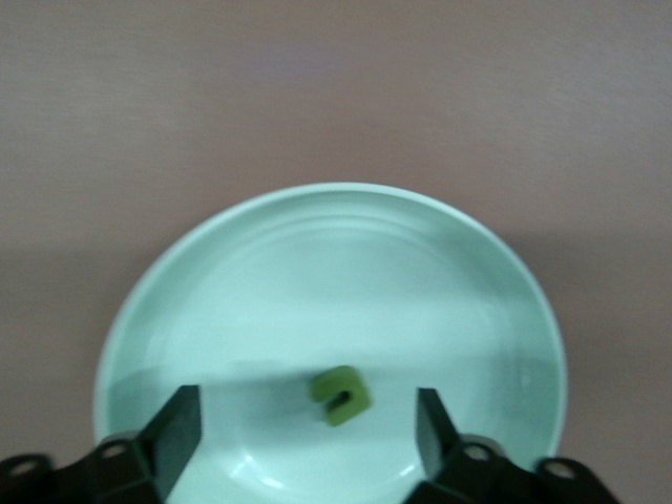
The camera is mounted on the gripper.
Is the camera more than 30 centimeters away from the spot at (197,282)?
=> nope
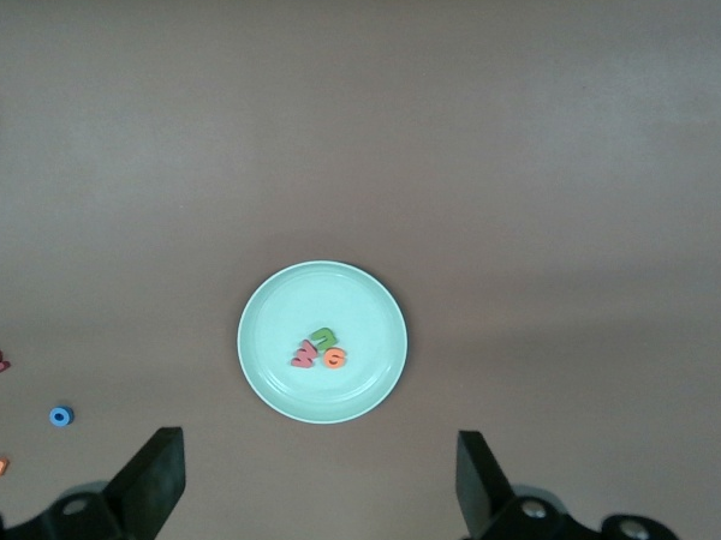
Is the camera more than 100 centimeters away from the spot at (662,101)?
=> nope
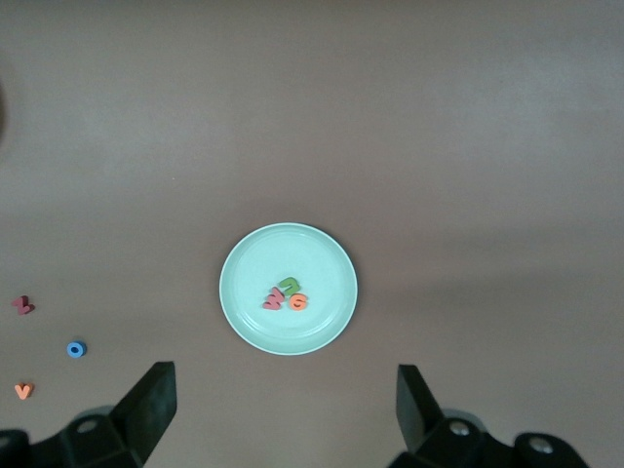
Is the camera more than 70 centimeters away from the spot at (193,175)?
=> nope
